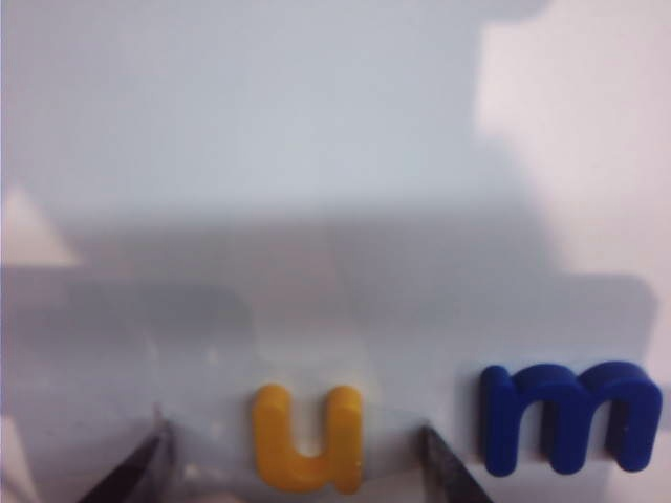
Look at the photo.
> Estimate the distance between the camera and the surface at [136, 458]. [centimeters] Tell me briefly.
The surface at [136, 458] sits 8.3 cm from the camera.
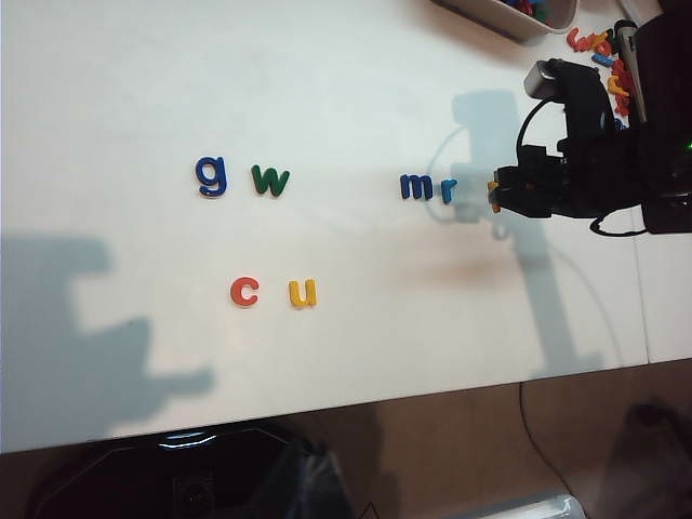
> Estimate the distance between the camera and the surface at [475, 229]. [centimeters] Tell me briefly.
The surface at [475, 229] sits 51.2 cm from the camera.
